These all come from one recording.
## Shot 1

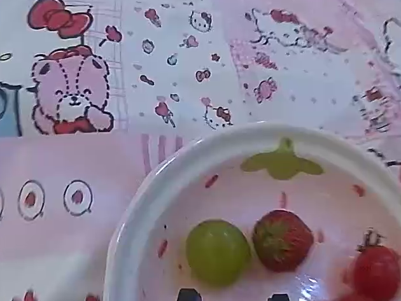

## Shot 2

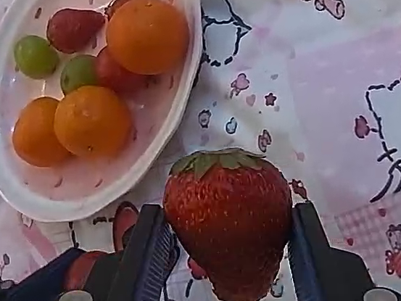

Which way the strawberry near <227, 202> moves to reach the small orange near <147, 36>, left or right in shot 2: left.
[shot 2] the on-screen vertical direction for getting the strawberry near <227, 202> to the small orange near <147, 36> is up
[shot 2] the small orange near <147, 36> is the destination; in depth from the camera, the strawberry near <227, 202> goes farther
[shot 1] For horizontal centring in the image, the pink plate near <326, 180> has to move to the left.
